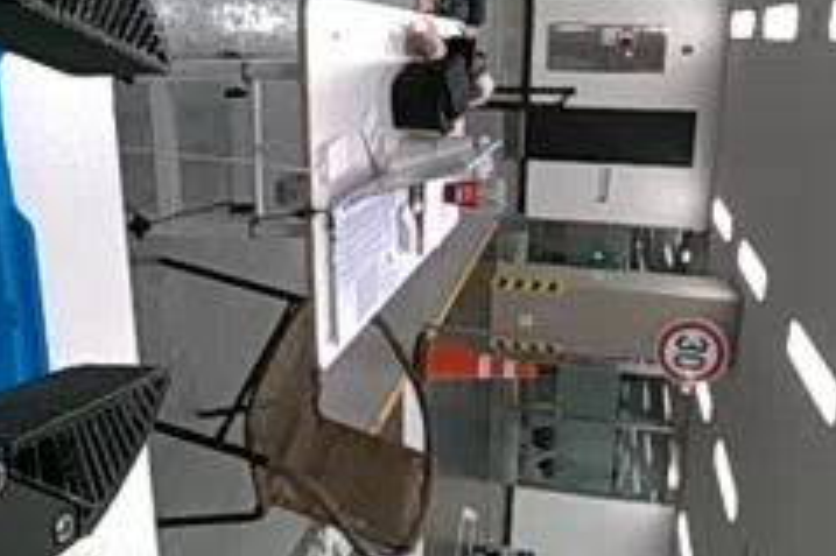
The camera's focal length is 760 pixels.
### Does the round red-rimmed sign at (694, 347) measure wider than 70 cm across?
nope

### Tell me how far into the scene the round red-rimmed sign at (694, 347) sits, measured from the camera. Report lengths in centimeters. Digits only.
493.5

